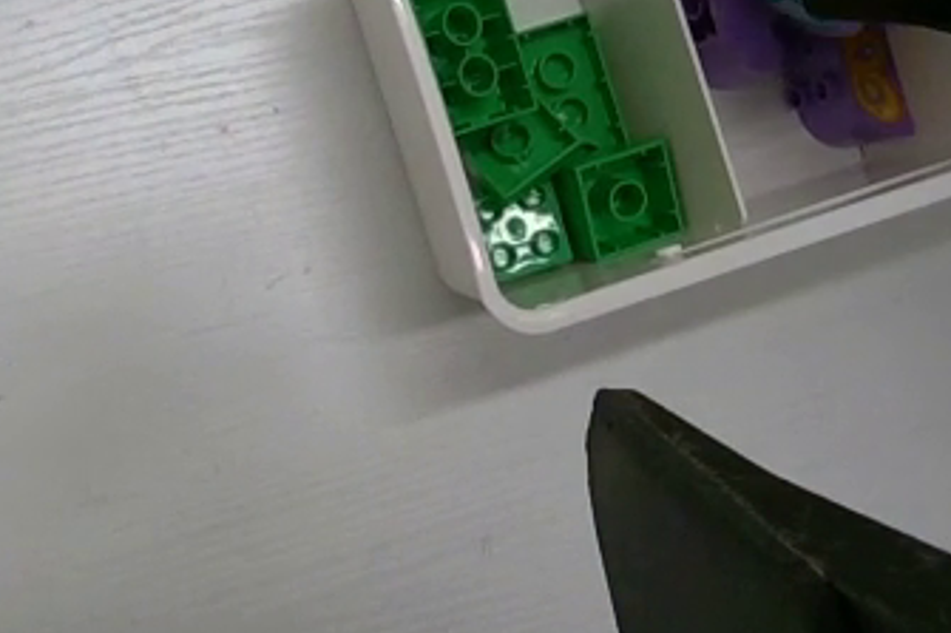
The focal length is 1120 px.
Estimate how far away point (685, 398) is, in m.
0.398
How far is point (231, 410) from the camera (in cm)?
37.6
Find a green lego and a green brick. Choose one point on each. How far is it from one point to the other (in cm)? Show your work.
Green lego: pixel (623, 202), depth ≈ 36.5 cm
Green brick: pixel (464, 18), depth ≈ 34.5 cm
Gap across the image ≈ 7.8 cm
Depth gap = 36.5 - 34.5 = 2.0 cm
Straight-line distance = √(gap across the image² + depth gap²) = √(7.8² + 2.0²) = 8.1 cm
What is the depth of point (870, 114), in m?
0.369
